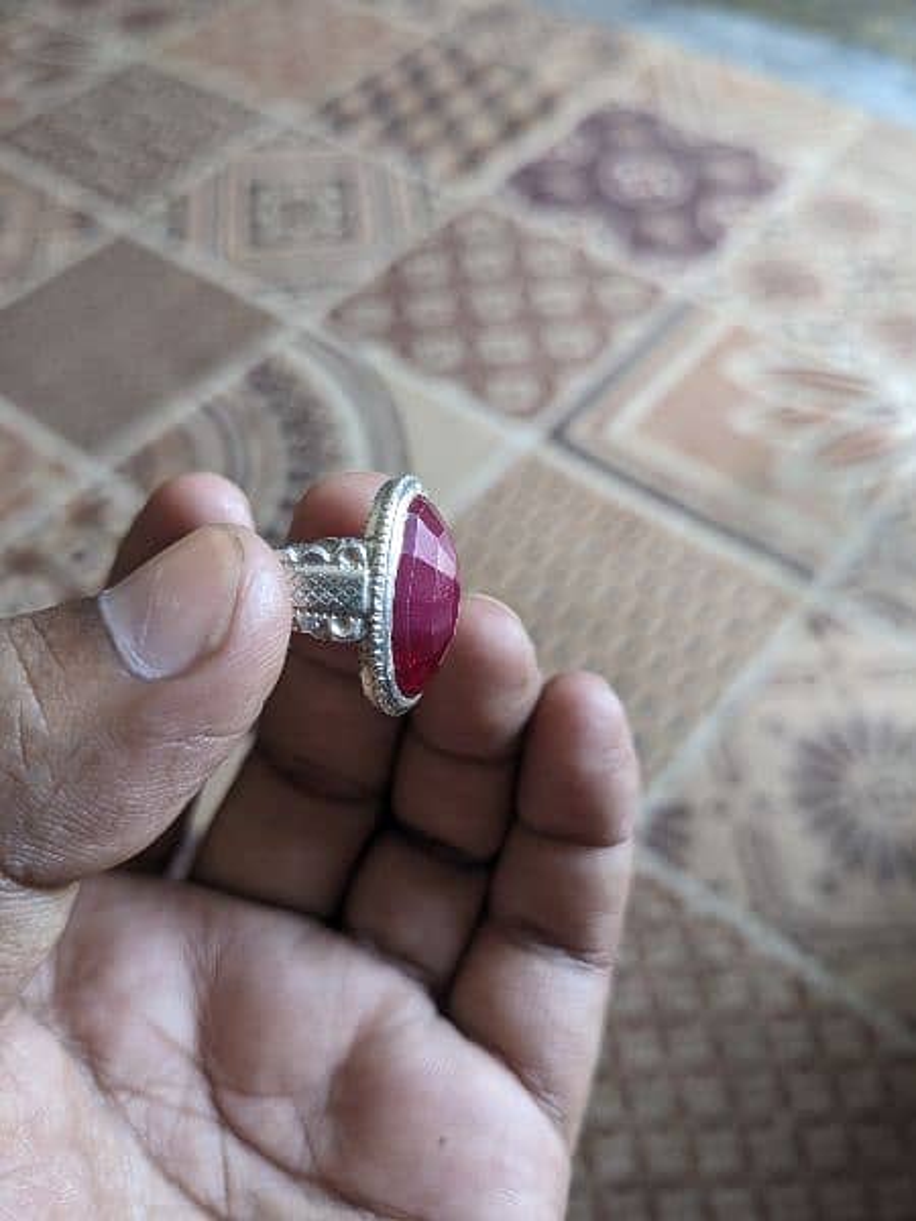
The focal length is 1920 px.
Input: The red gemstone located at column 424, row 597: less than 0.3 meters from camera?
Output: Yes.
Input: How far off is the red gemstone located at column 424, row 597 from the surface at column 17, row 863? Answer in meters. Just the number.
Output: 0.047
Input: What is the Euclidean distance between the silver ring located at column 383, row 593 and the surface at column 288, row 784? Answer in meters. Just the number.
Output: 0.044
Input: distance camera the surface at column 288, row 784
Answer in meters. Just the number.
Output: 0.224
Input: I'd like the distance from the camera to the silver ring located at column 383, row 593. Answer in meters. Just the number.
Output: 0.188
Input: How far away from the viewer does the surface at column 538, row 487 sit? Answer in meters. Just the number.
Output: 0.285
